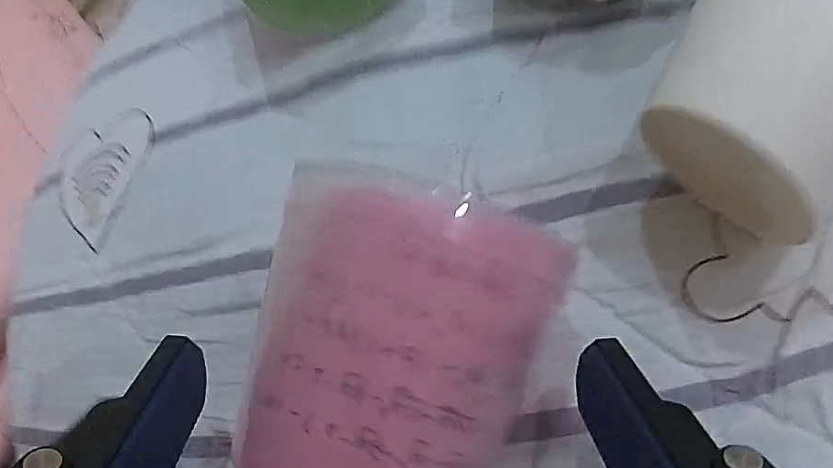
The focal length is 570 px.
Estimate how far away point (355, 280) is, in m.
0.107
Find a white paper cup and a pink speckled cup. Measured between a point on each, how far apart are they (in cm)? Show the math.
White paper cup: at (813, 15), depth ≈ 10.4 cm
Pink speckled cup: at (406, 317), depth ≈ 10.4 cm
Offset across the image ≈ 11.9 cm
Depth offset = 10.4 - 10.4 = 0.0 cm
Distance = √(offset across the image² + depth offset²) = √(11.9² + 0.0²) = 11.9 cm
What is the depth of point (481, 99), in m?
0.194
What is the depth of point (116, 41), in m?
0.310
